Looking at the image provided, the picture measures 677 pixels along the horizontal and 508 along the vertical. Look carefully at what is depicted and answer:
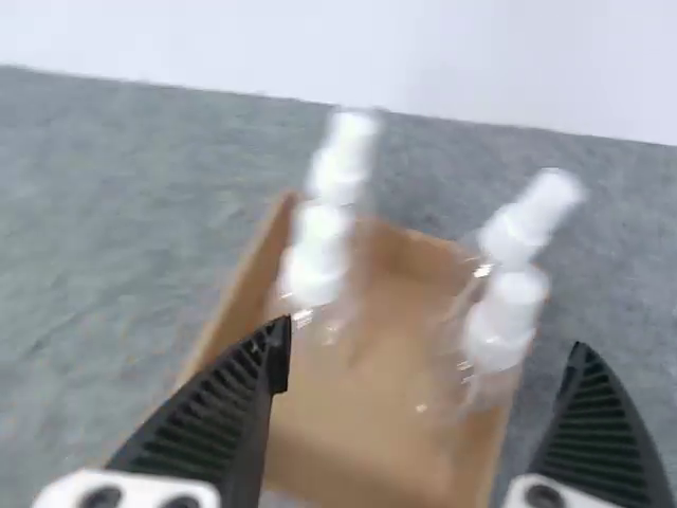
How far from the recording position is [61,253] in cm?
39.1

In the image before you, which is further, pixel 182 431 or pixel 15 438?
pixel 15 438

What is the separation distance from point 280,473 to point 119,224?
0.247 meters

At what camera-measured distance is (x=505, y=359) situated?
26.7 cm

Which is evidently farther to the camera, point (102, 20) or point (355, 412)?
point (102, 20)

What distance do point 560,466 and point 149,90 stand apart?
516mm

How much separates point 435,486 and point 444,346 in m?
0.097

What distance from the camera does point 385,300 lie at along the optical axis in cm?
38.0

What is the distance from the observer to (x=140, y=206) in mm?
421

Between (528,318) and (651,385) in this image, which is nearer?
(528,318)

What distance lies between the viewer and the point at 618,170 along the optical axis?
44.6 centimetres

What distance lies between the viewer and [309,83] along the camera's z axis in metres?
0.472

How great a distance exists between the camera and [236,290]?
322mm

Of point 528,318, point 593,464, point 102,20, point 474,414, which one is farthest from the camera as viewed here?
point 102,20

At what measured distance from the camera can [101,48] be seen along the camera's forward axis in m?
0.472

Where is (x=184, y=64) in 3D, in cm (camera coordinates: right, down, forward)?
(-16.1, -18.8, 47.3)

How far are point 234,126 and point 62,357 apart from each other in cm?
25.9

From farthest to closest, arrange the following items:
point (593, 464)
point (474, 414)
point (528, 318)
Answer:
point (474, 414)
point (528, 318)
point (593, 464)

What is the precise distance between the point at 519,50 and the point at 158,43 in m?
0.331

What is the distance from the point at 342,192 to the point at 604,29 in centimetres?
28.1

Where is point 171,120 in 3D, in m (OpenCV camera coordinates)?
(-0.177, -0.135, 0.480)

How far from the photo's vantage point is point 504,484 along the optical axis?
31.8 cm

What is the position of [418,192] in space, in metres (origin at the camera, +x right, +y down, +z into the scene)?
(0.066, -0.059, 0.445)
